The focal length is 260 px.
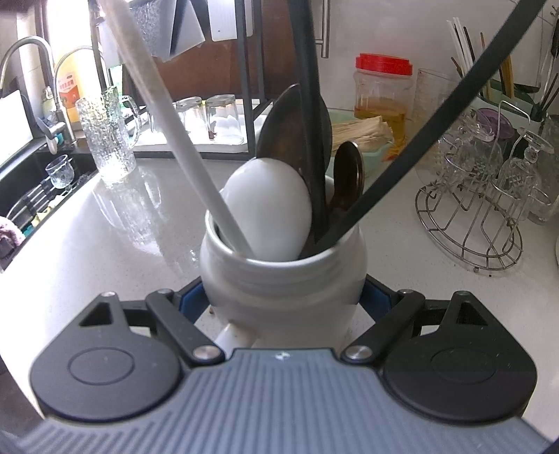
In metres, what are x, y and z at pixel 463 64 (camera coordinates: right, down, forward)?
(0.268, -0.225, 0.263)

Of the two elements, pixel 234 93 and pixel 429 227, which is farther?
pixel 234 93

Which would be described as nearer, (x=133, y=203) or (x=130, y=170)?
(x=133, y=203)

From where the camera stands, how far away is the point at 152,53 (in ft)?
1.019

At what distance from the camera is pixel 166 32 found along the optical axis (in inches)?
11.12

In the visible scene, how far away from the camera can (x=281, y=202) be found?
0.254ft

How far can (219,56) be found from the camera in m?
0.368

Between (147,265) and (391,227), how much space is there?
271mm

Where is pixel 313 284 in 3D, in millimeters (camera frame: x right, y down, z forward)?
(10, 22, 82)

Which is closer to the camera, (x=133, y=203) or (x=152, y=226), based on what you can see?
(x=152, y=226)

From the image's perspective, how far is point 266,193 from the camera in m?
0.078

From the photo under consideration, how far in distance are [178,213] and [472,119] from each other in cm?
37.5

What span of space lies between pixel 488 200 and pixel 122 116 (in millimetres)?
603

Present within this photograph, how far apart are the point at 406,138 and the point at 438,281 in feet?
0.875

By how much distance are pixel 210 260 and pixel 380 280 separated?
0.595 feet

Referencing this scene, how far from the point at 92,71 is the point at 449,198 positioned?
0.965 meters

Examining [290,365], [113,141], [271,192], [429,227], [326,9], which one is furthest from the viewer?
[113,141]

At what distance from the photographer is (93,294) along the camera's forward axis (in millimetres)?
209

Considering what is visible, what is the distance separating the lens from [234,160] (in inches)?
15.54

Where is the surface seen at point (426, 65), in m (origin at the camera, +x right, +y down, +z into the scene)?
(0.250, -0.263, 0.342)

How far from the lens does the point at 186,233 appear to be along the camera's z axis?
27.8 centimetres

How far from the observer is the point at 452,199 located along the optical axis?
0.302m

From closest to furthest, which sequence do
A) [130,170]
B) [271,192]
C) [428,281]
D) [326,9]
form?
[271,192] → [428,281] → [326,9] → [130,170]
